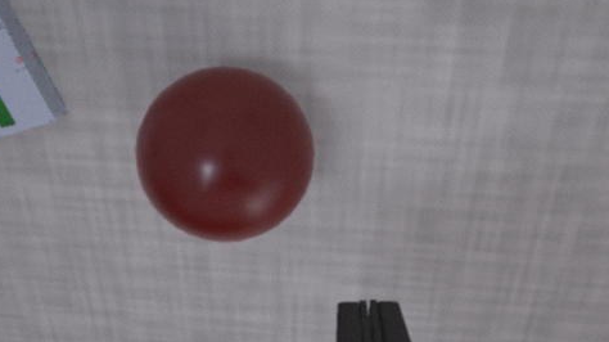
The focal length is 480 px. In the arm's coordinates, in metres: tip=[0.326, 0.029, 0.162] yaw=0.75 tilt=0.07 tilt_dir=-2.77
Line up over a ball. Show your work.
Ball: at (225, 153)
Going straight down, the gripper lands at: (363, 172)
Gap right in the picture ≈ -0.038 m
Gap up in the picture ≈ 0.030 m
Picture right, in the arm's axes = (cos(yaw), sin(yaw)) = (cos(0.75), sin(0.75)) = (0.732, 0.682)
Picture up, in the arm's axes = (-sin(yaw), cos(yaw)) = (-0.682, 0.732)
Move = gap right · picture right + gap up · picture up = -0.038 · (0.732, 0.682) + 0.030 · (-0.682, 0.732) = (-0.048, -0.004) m
Target = tip + move = (0.326, 0.029) + (-0.048, -0.004) = (0.278, 0.025) m
Distance to move = √((-0.048)² + (-0.004)²) = 0.048 m
Already lined up (within 0.02 m)? 0.048 ≥ 0.02, so no
